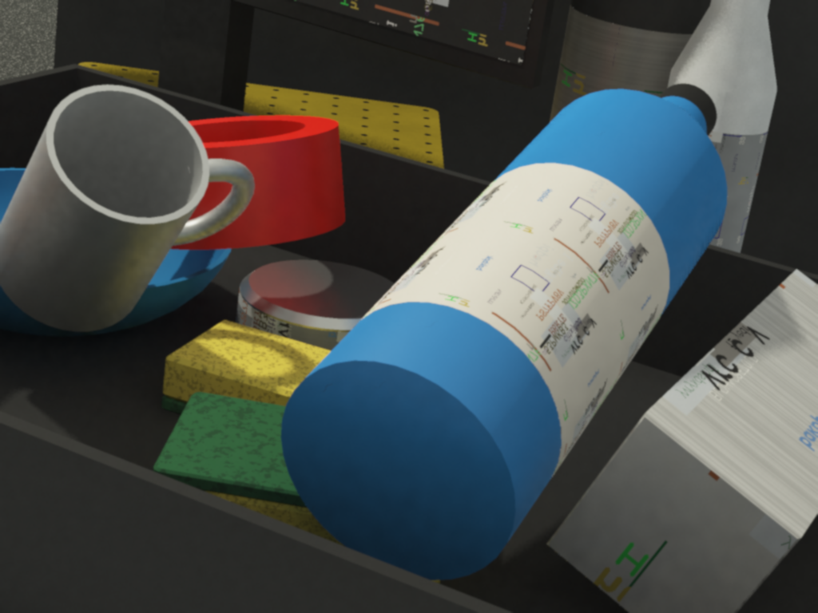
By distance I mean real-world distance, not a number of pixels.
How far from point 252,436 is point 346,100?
69.8 cm

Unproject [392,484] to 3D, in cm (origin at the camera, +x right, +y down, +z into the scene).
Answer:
(-0.6, 6.0, 56.0)

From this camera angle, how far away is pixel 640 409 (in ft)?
2.696

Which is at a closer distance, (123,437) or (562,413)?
(562,413)

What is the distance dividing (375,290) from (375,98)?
60.1cm

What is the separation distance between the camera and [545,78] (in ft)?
4.464

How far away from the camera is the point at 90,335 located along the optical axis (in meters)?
0.812

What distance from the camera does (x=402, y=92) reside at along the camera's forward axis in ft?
4.573

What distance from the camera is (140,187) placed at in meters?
0.746

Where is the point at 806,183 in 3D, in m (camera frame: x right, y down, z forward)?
(0.320, -0.099, 1.338)

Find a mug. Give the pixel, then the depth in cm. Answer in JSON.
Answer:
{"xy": [125, 173], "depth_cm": 74.5}

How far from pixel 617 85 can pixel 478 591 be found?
1.349 feet

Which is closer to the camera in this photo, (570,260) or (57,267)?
(570,260)

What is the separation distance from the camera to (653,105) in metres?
0.700

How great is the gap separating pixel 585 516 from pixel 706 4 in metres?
0.434

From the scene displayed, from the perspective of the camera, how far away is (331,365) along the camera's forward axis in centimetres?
54.5

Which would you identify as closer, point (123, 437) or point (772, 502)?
point (772, 502)

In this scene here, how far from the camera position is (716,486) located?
587 mm
